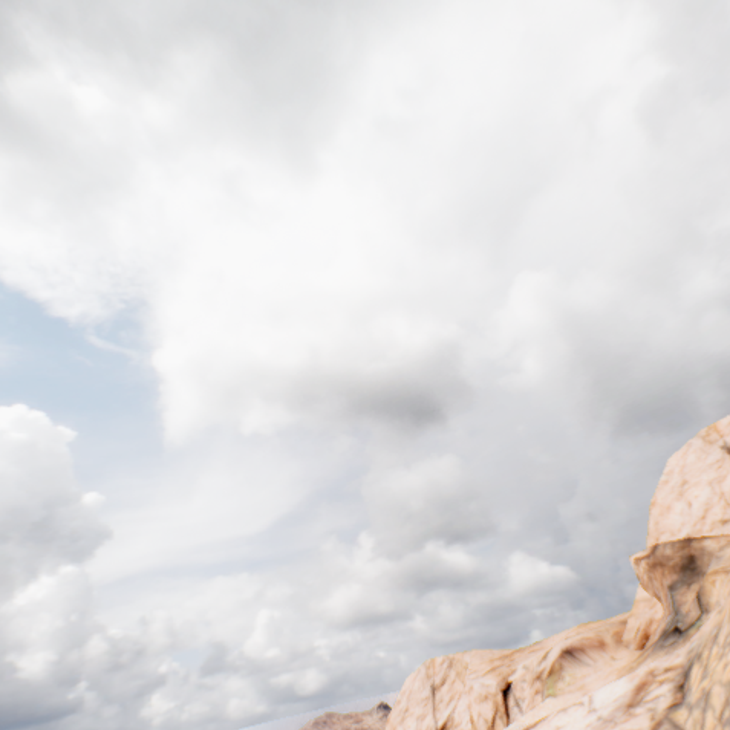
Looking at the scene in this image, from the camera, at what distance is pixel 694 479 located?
3661 centimetres

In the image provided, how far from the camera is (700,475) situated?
36.3 m

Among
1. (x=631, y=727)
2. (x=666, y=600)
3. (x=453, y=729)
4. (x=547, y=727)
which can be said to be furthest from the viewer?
(x=453, y=729)

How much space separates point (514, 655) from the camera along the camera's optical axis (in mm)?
45786

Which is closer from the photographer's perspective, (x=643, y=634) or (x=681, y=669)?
(x=681, y=669)

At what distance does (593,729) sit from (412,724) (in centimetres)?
4348

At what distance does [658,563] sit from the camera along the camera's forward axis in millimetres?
33339

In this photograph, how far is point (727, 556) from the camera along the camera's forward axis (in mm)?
28286

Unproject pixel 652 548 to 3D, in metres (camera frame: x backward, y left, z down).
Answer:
(-35.34, -21.74, 13.82)

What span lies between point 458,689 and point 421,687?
654 centimetres

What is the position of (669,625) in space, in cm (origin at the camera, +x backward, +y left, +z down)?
(-3089, -2013, 1711)

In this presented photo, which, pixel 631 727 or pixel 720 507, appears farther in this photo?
pixel 720 507

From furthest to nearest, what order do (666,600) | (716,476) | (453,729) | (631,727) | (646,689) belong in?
(453,729)
(716,476)
(666,600)
(646,689)
(631,727)

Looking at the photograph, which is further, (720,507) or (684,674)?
(720,507)

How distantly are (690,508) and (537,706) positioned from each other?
18.1 m

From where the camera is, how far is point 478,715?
4164cm

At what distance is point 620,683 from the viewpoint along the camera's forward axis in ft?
58.4

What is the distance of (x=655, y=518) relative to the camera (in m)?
38.2

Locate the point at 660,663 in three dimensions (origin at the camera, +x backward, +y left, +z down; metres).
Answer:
(-17.42, -10.99, 11.04)

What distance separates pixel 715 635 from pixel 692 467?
2696 centimetres

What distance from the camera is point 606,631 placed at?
36367 mm

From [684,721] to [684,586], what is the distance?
2032 cm

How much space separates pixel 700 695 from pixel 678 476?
28.8 metres
